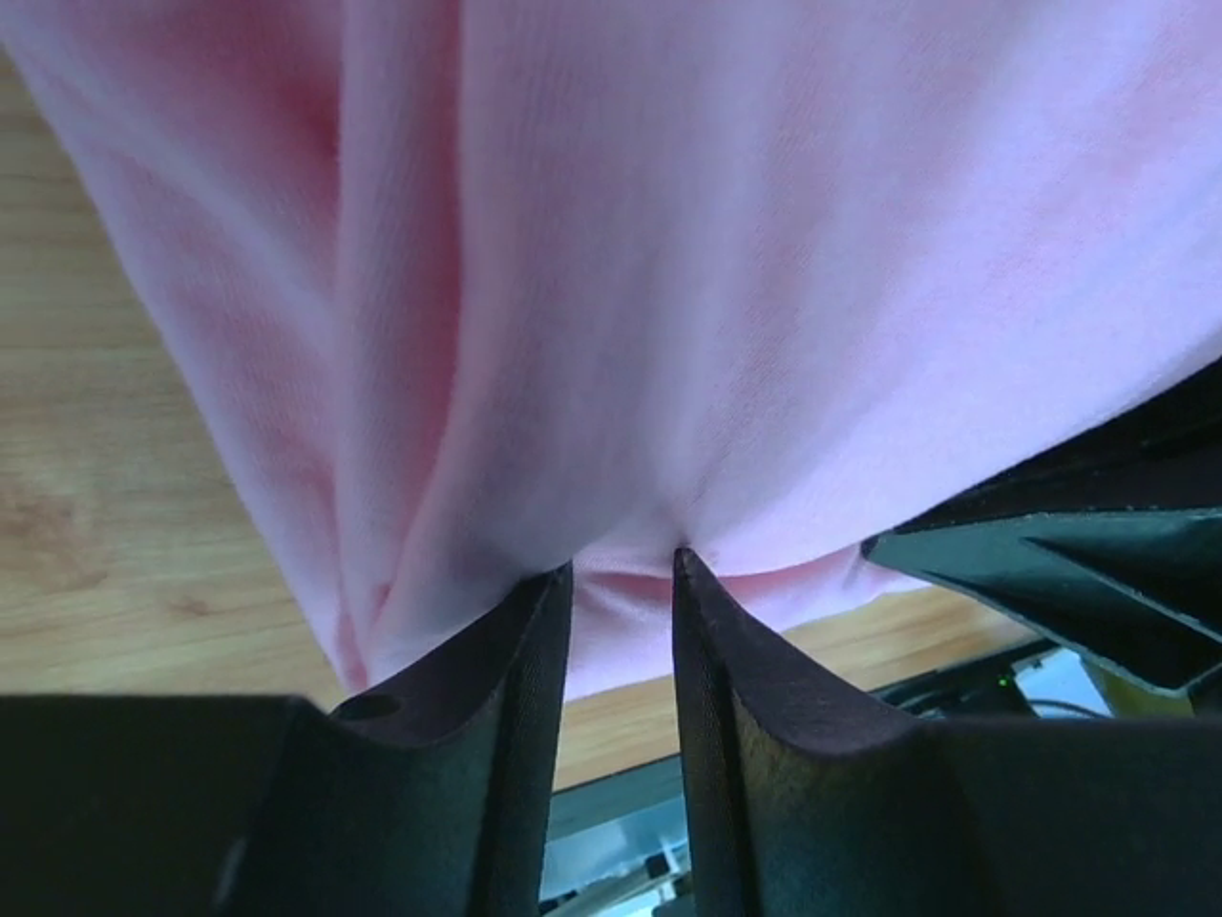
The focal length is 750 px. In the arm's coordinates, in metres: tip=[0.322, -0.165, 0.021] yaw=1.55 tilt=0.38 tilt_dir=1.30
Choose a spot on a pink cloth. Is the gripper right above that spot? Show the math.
Pink cloth: pixel (520, 287)
Where the gripper would land: (618, 566)
Offset right in the image ≈ -0.012 m
Offset up in the image ≈ 0.077 m
Image right, in the arm's axes = (cos(yaw), sin(yaw)) = (cos(1.55), sin(1.55)) = (0.021, 1.000)
Image up, in the arm's axes = (-sin(yaw), cos(yaw)) = (-1.000, 0.021)
Move = offset right × image right + offset up × image up = -0.012 × (0.021, 1.000) + 0.077 × (-1.000, 0.021) = (-0.077, -0.010) m
Target = tip + move = (0.322, -0.165) + (-0.077, -0.010) = (0.245, -0.175) m
Length of the move = √((-0.077)² + (-0.010)²) = 0.078 m
Lined up (within 0.02 m)? 0.078 ≥ 0.02, so no
